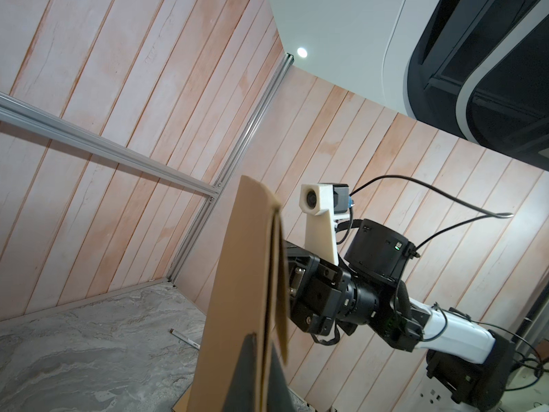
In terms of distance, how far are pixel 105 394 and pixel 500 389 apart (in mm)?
687

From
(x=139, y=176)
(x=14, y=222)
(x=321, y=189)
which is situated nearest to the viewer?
(x=321, y=189)

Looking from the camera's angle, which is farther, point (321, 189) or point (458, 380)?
point (458, 380)

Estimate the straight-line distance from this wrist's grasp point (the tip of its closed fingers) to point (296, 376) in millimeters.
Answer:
868

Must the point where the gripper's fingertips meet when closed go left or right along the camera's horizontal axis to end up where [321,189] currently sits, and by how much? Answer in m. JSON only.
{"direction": "right", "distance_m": 0.057}

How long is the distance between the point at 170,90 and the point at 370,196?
690mm

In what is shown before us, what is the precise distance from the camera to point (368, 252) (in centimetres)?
30.2

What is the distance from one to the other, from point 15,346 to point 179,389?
0.315 meters

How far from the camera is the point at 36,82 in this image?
12.91 inches

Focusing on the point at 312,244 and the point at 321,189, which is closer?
the point at 321,189

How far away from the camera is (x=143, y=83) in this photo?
484 mm

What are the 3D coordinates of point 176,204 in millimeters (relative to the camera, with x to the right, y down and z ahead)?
(-332, -4, 756)

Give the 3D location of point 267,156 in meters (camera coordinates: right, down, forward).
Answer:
(-0.033, -0.180, 0.909)

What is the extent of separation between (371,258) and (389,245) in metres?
0.025

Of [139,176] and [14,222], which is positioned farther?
[139,176]

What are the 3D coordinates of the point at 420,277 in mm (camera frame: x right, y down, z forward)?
(464, 216, 773)

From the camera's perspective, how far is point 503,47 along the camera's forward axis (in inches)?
64.89

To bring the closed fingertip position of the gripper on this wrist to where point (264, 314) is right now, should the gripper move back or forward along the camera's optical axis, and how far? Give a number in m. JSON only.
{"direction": "back", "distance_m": 0.017}

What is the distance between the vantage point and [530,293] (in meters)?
0.711

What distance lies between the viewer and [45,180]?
39.0cm

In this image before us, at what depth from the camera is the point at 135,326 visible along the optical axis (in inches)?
22.32

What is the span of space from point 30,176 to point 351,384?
987 millimetres

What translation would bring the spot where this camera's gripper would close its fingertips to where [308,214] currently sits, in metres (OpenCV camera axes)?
(0.047, -0.042, 0.187)

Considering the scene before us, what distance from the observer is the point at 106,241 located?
567 mm

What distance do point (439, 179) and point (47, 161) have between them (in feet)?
3.373

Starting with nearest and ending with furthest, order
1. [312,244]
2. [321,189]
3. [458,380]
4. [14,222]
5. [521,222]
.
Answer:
[321,189] < [312,244] < [14,222] < [458,380] < [521,222]

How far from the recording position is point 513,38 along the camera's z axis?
5.183 ft
